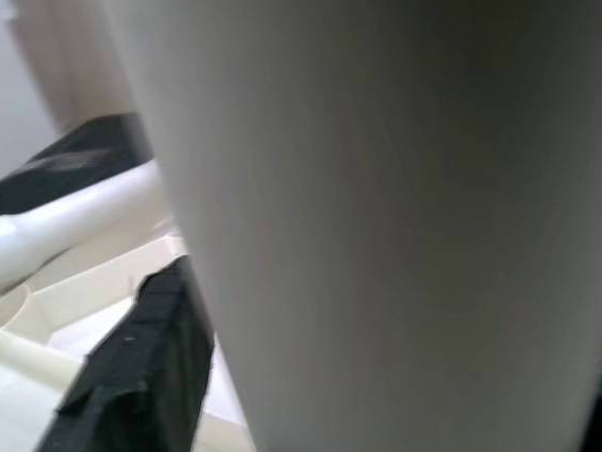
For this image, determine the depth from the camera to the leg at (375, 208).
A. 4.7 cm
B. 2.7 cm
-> A.
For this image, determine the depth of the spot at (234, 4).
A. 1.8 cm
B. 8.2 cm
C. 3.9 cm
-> C.
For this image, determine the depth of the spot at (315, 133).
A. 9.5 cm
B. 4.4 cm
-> B.
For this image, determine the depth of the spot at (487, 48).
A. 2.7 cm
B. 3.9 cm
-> B.
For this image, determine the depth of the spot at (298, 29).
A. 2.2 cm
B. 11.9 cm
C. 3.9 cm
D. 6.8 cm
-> C.
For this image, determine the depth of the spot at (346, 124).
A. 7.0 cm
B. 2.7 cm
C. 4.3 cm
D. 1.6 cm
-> C.
